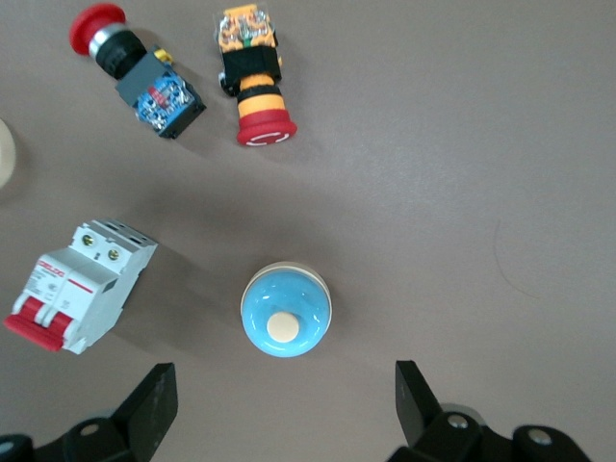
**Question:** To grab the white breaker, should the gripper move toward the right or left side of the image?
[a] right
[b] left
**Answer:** [b]

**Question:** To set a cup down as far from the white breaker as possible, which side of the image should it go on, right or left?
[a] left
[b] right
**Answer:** [b]

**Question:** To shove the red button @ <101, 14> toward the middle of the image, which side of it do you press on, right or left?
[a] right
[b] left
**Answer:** [b]

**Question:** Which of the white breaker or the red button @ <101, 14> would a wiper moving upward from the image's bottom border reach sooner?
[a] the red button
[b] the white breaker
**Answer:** [b]

